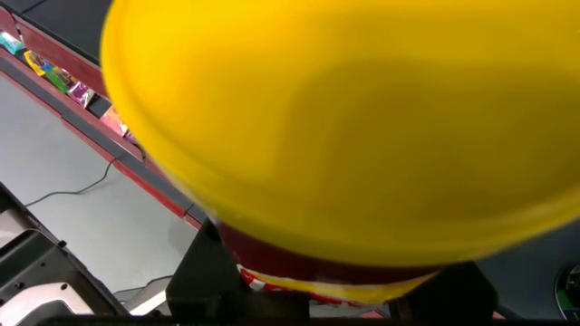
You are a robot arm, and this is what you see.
Input: Camera distance of the spot at <104, 249>?
Output: That's 4.1ft.
Input: How far does the spot at <62, 203> lie from the point of view of this shot?
Output: The depth is 4.4ft.
Input: How far does the spot at <17, 101> lie from the point of view of this shot?
Output: I'd estimate 5.1ft.
Input: Verify: the spot at <82, 143> has smaller depth from the camera than the spot at <536, 291>. Return a boolean.
Output: False
Input: Measure the straight-line distance from the spot at <62, 203> to the spot at <536, 291>.
Output: 5.5ft
Input: I need to know: is the spot at <90, 97> nearer the camera than the spot at <541, 307> is? Return a boolean.
Output: False
Input: How far is the spot at <17, 101> located from the spot at <541, 307>?
Output: 7.0ft or so.
